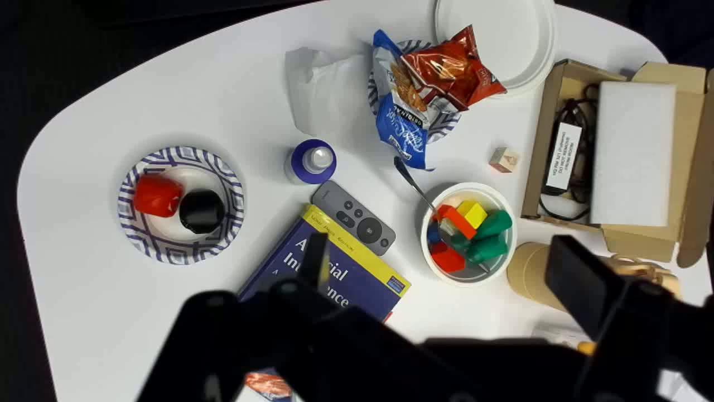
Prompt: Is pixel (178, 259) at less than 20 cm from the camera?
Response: No

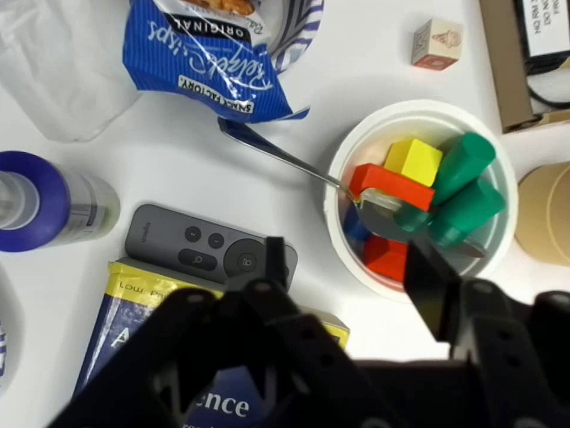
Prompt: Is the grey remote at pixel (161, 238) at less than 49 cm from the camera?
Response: Yes

